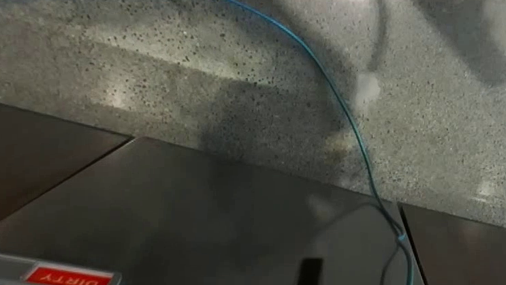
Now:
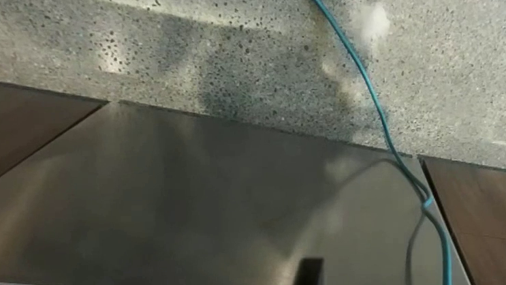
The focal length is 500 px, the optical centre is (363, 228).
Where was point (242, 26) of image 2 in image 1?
[256, 83]
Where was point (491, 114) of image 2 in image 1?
[462, 171]
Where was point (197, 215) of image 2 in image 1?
[211, 231]
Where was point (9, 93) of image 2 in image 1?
[51, 123]
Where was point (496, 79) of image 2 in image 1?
[467, 142]
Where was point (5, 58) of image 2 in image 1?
[49, 94]
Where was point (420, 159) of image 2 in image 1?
[399, 205]
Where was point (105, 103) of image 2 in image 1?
[132, 138]
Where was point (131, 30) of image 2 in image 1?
[161, 79]
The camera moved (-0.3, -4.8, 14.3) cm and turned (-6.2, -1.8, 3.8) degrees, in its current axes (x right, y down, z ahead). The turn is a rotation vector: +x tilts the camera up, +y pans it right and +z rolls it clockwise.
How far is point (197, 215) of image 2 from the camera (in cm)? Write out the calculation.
Match in image 1: (211, 231)
Lens distortion: small
Without the rotation = (211, 231) rotated by (6.2, 1.8, -3.8) degrees = (226, 187)
Disparity in x = 226 - 197 = 29 px
Pixels from centre = 226 - 363 = -137 px
Depth = (focal length · move right - pixels from centre · move ahead) / disparity = (500 · (-0.3) - (-137) · 14.3) / 29 = (-150 - (-1959.1)) / 29 = 1809.1 / 29 = 62.4 cm
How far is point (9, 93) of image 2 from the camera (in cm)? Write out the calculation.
Match in image 1: (51, 123)
Lens distortion: small
Without the rotation = (51, 123) rotated by (6.2, 1.8, -3.8) degrees = (56, 89)
Disparity in x = 56 - 9 = 47 px
Pixels from centre = 56 - 363 = -307 px
Depth = (focal length · move right - pixels from centre · move ahead) / disparity = (500 · (-0.3) - (-307) · 14.3) / 47 = (-150 - (-4390.1)) / 47 = 4240.1 / 47 = 90.2 cm
